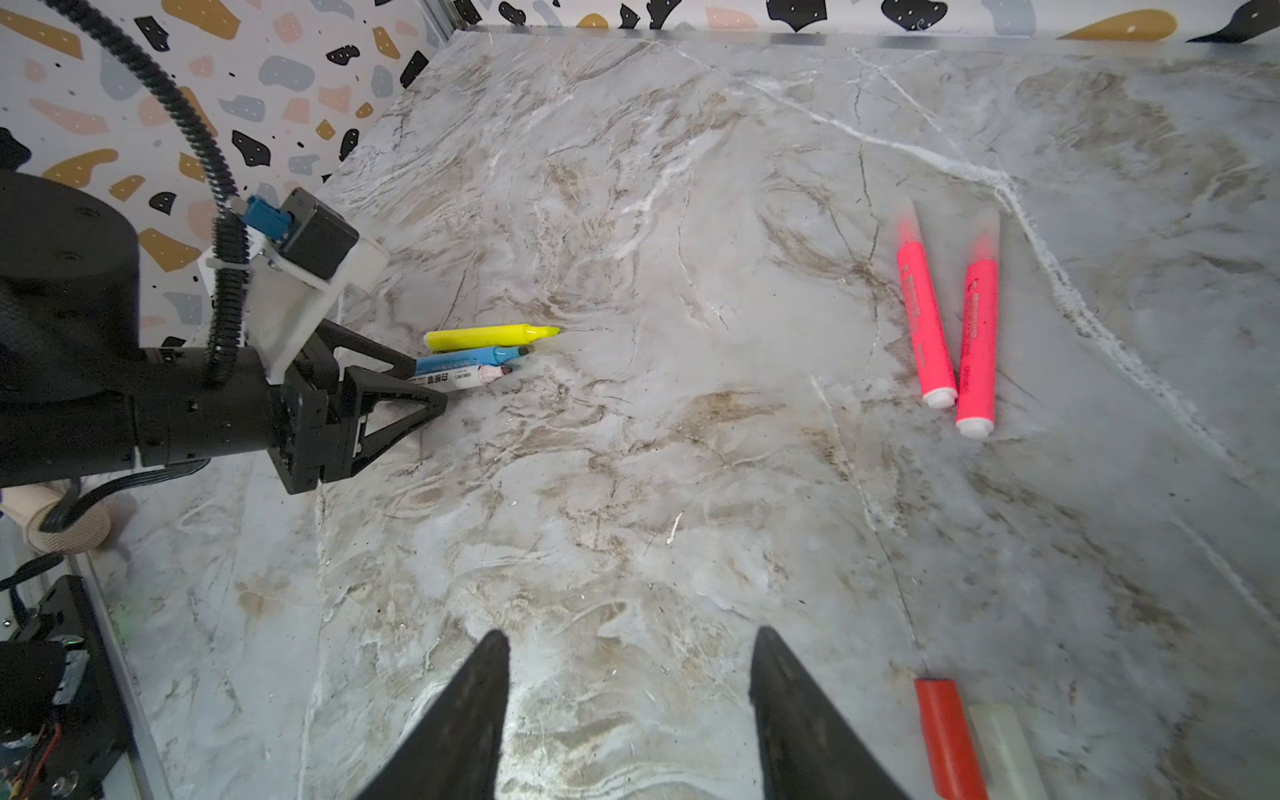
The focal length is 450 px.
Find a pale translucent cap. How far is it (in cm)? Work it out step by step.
Pixel: (1003, 749)
Edge pixels: (980, 760), (1029, 746)
Span in the image = √((1029 − 980)² + (760 − 746)²) = 51 px
Actual span ≈ 1.9 cm
Distance from the camera = focal length × actual span ÷ span in the image = 450 × 1.9 ÷ 51 = 16.8 cm
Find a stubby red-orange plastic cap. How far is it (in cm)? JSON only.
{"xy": [947, 742], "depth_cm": 17.8}
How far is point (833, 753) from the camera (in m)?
0.063
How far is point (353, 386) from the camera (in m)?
0.263
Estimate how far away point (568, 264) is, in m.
0.375
